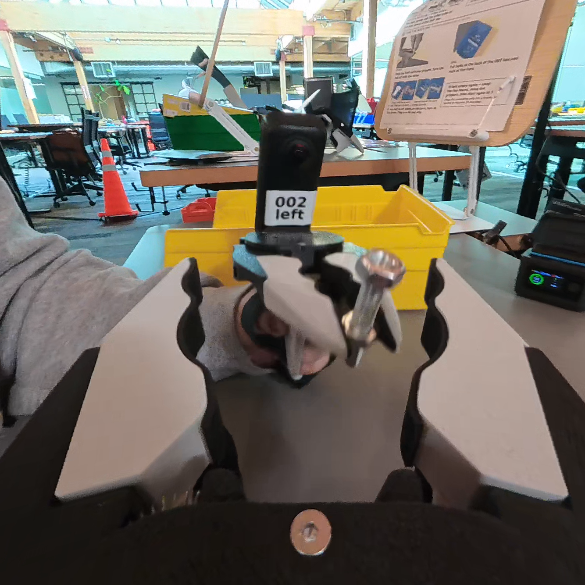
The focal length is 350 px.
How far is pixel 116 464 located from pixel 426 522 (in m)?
0.053

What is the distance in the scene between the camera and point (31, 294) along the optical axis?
32.0 cm

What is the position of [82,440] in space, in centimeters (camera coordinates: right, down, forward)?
(-3.9, 2.8, 7.0)

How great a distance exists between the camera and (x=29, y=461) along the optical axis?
67 mm

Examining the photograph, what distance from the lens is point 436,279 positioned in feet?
0.381

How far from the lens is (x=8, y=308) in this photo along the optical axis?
12.57 inches

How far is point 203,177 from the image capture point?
0.729 m

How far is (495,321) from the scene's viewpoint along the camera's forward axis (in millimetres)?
93

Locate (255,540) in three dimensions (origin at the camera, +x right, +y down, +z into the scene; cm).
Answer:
(-0.5, 3.5, 5.0)

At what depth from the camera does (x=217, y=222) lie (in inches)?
21.62

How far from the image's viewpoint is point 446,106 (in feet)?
2.022

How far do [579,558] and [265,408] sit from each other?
240mm

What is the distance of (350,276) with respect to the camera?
189mm

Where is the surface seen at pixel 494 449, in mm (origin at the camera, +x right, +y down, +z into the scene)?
(37, 29, 63)
